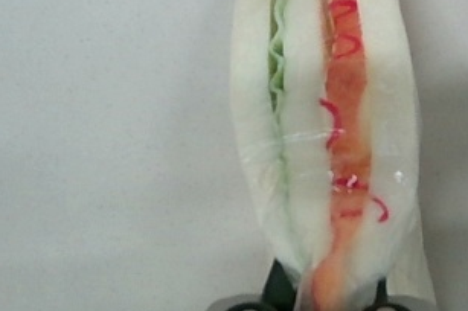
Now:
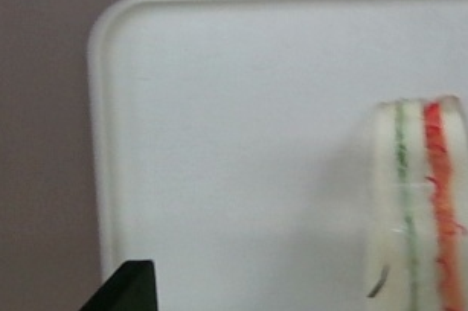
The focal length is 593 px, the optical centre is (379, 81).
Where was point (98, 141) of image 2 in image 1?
out of view
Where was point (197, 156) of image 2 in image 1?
[4, 111]
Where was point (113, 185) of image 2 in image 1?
out of view
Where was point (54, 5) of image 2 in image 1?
out of view
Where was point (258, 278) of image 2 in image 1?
[132, 297]
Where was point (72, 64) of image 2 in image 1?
out of view
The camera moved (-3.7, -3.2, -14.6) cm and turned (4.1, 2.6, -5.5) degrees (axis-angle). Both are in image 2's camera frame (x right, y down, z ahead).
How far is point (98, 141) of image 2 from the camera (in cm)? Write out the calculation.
Match in image 1: out of view, so can't triangulate
Depth by eye: about 35.0 cm
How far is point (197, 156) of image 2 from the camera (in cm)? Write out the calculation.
Match in image 1: (4, 111)
Lens distortion: small
Without the rotation = (4, 111) rotated by (-4.1, -2.6, 5.5) degrees = (-40, 117)
Shift in x = -40 - 197 = -237 px
Pixels from centre = -40 - 379 = -419 px
Depth = (focal length * move right - pixels from centre * move ahead) / shift = (593 * (-3.7) - (-419) * (-14.6)) / (-237) = (-2194.1 - 6117.4) / (-237) = -8311.5 / (-237) = 35.1 cm
